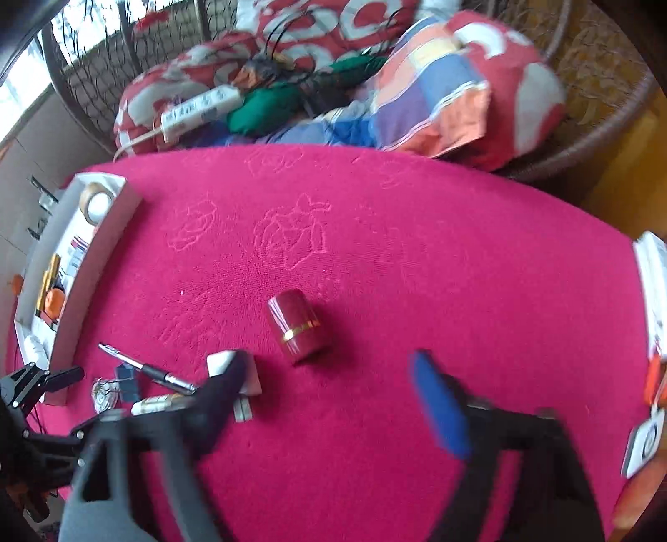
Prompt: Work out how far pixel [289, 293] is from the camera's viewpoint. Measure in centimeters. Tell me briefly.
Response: Looks like 15.0 centimeters.

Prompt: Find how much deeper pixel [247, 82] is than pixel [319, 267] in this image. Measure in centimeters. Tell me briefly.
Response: 18.2 centimeters more distance.

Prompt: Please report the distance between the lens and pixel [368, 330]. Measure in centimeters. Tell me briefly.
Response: 16.1 centimeters or so.

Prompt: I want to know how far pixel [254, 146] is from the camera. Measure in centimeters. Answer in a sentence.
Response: It's about 24.4 centimeters away.

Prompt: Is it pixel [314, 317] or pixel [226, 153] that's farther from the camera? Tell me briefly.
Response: Pixel [226, 153].

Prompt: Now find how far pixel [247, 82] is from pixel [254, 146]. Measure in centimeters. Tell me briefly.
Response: Somewhere around 27.3 centimeters.

